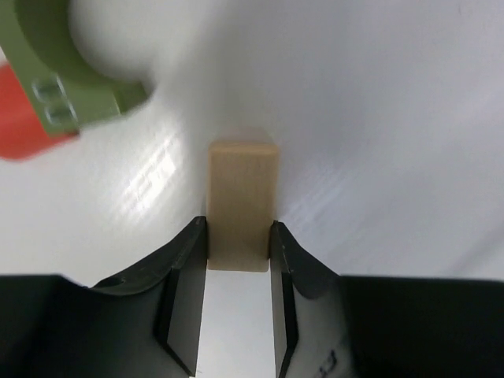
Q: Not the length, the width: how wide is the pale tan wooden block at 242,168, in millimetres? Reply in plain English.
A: The real-world width of the pale tan wooden block at 242,168 is close to 29 mm.
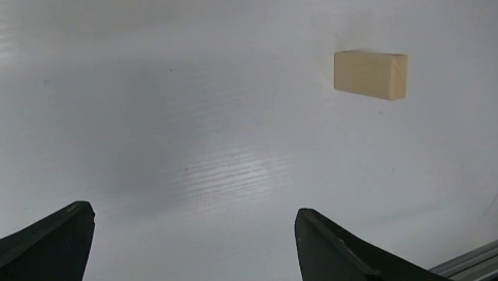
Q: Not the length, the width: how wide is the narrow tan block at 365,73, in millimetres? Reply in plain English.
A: The real-world width of the narrow tan block at 365,73 is close to 30 mm.
